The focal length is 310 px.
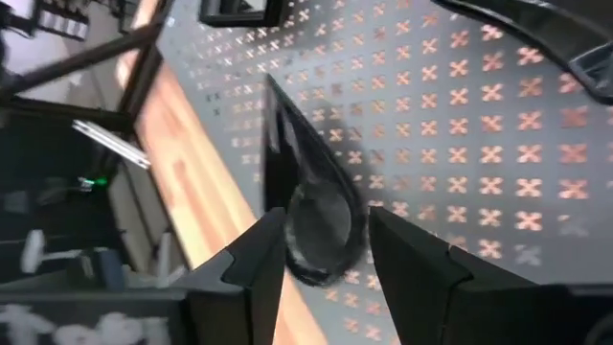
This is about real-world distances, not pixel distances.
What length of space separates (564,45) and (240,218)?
39.7 cm

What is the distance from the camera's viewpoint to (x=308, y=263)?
14.9 cm

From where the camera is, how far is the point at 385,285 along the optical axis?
0.306 ft

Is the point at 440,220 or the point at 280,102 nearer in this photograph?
the point at 440,220

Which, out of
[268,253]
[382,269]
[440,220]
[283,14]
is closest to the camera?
[268,253]

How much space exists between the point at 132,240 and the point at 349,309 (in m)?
3.17

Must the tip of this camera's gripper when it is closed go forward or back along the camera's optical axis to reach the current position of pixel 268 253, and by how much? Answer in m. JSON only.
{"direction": "back", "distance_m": 0.037}

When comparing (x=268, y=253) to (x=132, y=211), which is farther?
(x=132, y=211)

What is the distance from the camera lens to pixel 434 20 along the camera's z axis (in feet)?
0.41

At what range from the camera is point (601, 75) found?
9.1 cm

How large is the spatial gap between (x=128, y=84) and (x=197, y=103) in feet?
1.75

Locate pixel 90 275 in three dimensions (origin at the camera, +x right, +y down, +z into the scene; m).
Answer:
(-1.120, 0.544, 1.612)

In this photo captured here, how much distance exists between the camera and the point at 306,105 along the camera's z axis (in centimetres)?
16.8

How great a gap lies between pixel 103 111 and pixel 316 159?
2.123ft

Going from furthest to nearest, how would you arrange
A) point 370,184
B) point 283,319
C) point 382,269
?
point 283,319 > point 370,184 > point 382,269

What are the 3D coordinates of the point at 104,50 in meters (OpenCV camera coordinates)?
(-0.350, -0.213, 0.540)

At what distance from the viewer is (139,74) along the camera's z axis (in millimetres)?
636

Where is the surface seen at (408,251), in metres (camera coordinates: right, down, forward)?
(0.026, 0.020, 0.078)

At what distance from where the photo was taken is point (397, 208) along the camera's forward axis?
5.18 inches

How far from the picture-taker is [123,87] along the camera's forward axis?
0.69 metres

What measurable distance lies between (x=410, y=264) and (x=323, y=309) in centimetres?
9.1

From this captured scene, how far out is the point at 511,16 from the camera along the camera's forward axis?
10.6 cm

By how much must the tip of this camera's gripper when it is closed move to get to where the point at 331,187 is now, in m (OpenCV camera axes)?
(0.002, -0.011, 0.034)

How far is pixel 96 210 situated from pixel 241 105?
3428 millimetres

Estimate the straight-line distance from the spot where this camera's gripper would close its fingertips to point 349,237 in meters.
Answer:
0.03

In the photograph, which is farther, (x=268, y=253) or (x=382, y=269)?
(x=382, y=269)

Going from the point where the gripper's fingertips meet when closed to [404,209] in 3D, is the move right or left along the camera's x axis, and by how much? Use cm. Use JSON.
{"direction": "right", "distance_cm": 3.1}
